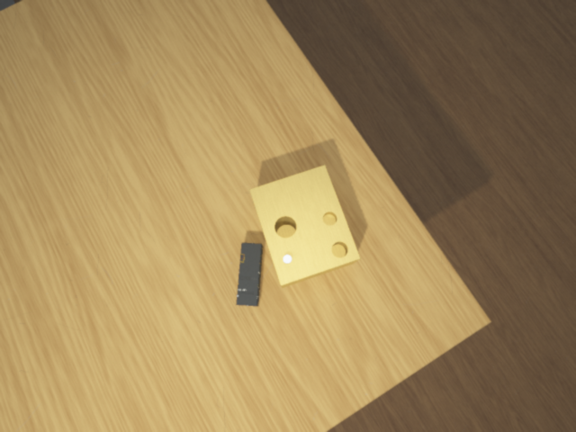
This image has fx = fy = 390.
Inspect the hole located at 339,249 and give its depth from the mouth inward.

~0.025 m

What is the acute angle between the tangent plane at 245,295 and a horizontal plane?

~0°

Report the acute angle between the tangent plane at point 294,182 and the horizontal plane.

~0°

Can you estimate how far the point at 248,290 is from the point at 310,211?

~0.143 m

